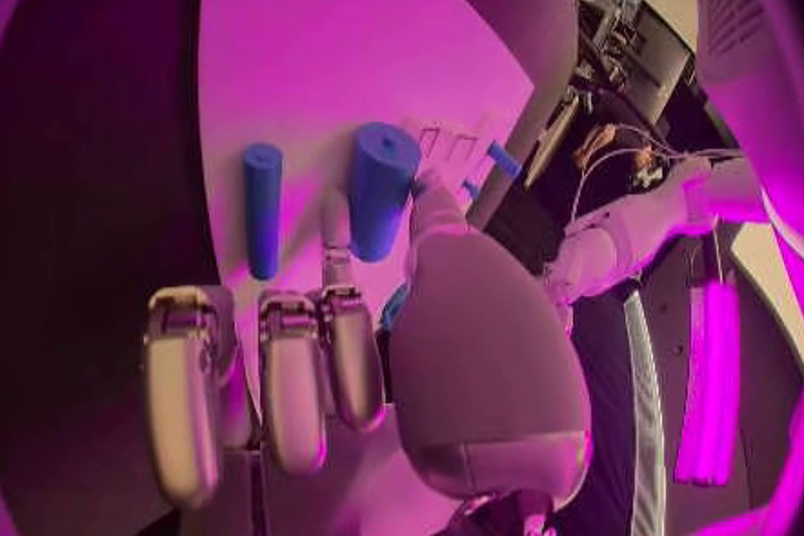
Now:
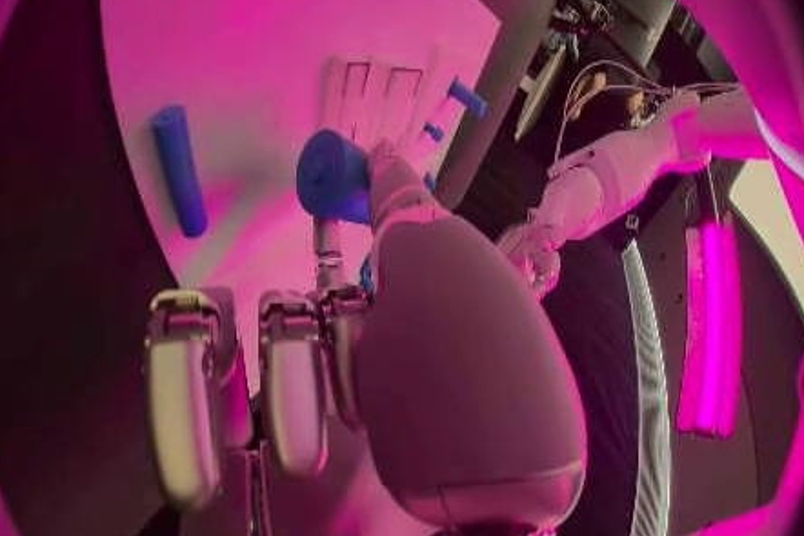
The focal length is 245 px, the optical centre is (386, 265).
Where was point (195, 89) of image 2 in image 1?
[286, 130]
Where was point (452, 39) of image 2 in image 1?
[497, 104]
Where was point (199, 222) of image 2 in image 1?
[271, 267]
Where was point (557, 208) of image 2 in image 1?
[572, 265]
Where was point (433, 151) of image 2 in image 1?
[466, 203]
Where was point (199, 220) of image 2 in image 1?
[272, 265]
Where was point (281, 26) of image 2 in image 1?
[372, 82]
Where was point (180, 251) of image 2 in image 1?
[244, 288]
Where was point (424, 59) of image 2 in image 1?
[474, 123]
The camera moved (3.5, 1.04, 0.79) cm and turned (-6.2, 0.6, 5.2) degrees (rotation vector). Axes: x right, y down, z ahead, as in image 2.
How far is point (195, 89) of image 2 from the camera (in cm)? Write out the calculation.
Match in image 1: (286, 130)
Lens distortion: too large to triangulate
Depth by eye ~ 7.4 cm
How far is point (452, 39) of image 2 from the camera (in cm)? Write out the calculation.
Match in image 1: (497, 104)
Lens distortion: too large to triangulate
Depth by eye ~ 19.7 cm
